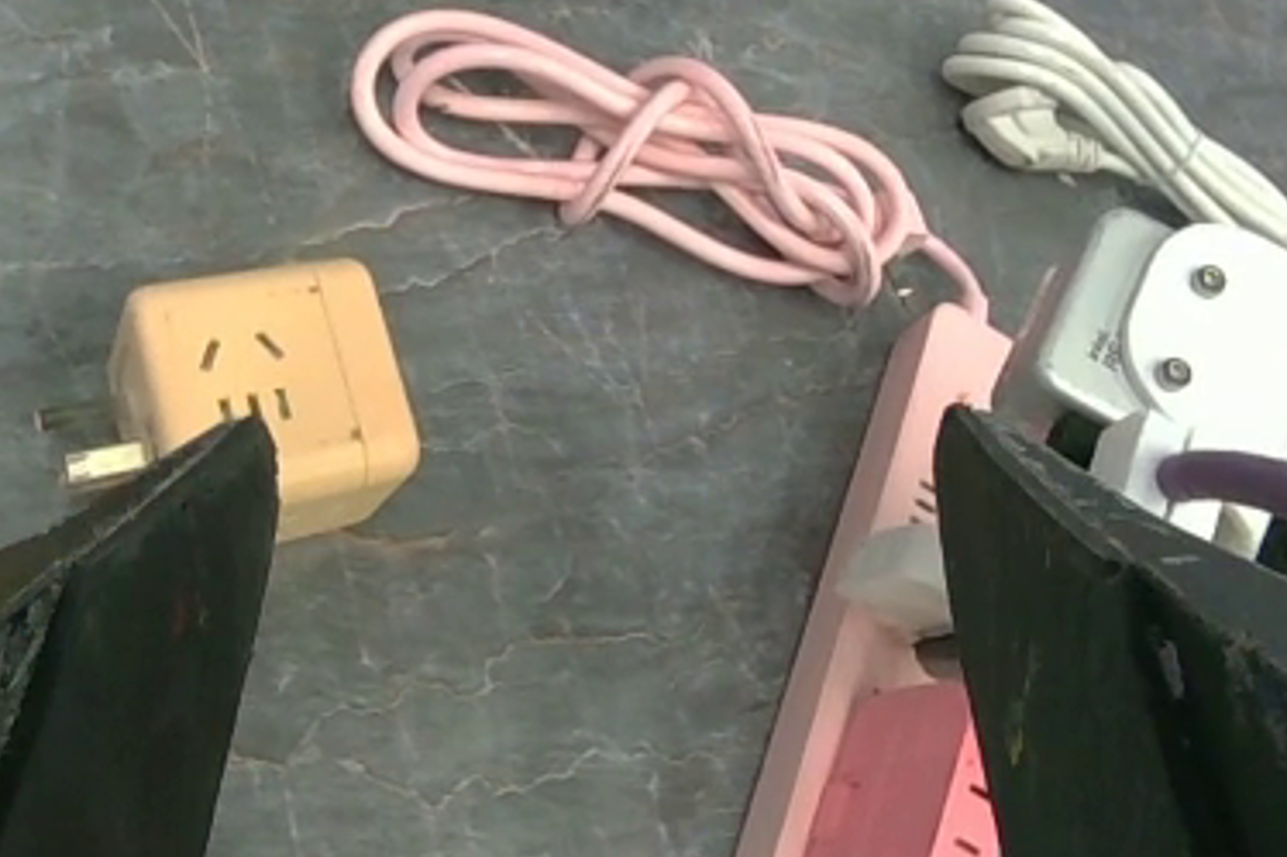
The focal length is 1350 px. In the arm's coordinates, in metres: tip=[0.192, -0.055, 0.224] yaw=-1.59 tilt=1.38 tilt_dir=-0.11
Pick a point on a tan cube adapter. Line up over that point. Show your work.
Tan cube adapter: pixel (280, 345)
Spot straight below the gripper: (239, 735)
Offset right in the picture ≈ -0.011 m (measured parallel to the ground, though from here the point appears right of the landing spot)
Offset up in the picture ≈ 0.077 m
Picture right, in the arm's axes = (cos(yaw), sin(yaw)) = (cos(-1.59), sin(-1.59)) = (-0.019, -1.000)
Picture up, in the arm's axes = (-sin(yaw), cos(yaw)) = (1.000, -0.019)
Move = offset right × picture right + offset up × picture up = -0.011 × (-0.019, -1.000) + 0.077 × (1.000, -0.019) = (0.077, 0.010) m
Goal = tip + move = (0.192, -0.055) + (0.077, 0.010) = (0.269, -0.045) m
Length of the move = √(0.077² + 0.010²) = 0.078 m
Lined up to begin with (within 0.02 m)? 0.078 ≥ 0.02, so no
